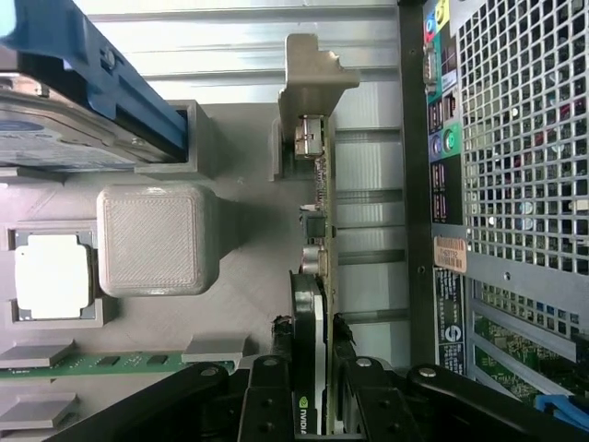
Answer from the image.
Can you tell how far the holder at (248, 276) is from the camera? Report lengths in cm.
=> 23.4 cm
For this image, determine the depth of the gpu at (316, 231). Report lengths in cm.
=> 14.5 cm
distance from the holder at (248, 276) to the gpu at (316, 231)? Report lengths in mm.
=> 103 mm
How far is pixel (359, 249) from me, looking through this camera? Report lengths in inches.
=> 9.6 in
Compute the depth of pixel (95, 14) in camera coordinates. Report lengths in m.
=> 0.234 m
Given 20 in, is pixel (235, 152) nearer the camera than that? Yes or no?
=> yes
